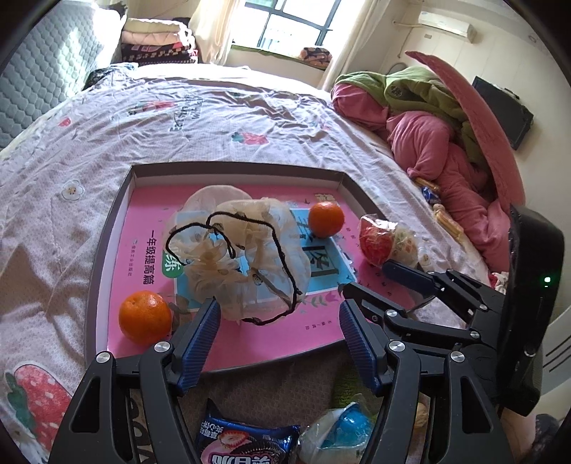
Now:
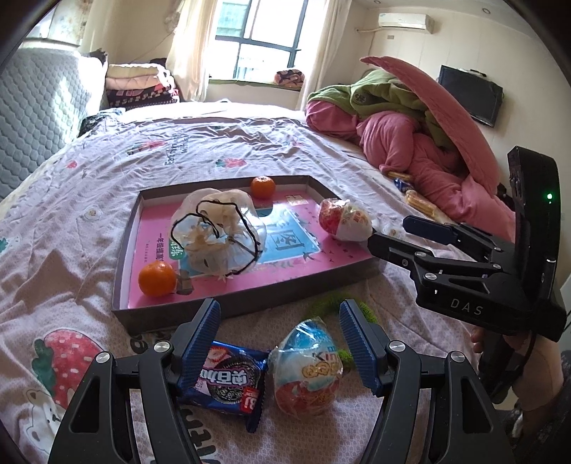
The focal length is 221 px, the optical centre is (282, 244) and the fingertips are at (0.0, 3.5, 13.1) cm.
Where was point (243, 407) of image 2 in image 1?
out of view
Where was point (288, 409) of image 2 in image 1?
out of view
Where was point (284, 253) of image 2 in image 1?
[316, 283]
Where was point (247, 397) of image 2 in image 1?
out of view
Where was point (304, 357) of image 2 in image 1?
[347, 455]
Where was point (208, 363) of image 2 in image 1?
[222, 448]
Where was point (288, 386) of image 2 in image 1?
out of view
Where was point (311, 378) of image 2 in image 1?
out of view
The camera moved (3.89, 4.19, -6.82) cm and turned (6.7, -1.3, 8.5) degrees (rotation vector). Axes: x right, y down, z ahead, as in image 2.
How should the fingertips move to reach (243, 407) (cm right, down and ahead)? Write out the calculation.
Match in image 1: out of view, so can't triangulate
Depth by eye ~ 11.7 cm
Right of the camera ~ -2.6 cm
Down from the camera ~ 10.9 cm
Offset = (right, down, depth) - fingertips = (-2.6, 10.9, 11.7) - (0.0, 3.5, 13.1) = (-2.6, 7.4, -1.4) cm
Between the fingers? no
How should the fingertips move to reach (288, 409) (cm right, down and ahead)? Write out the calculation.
Match in image 1: out of view, so can't triangulate
Depth by eye ~ 11.4 cm
Right of the camera ~ 0.4 cm
Down from the camera ~ 10.7 cm
Offset = (right, down, depth) - fingertips = (0.4, 10.7, 11.4) - (0.0, 3.5, 13.1) = (0.4, 7.2, -1.7) cm
Between the fingers? no
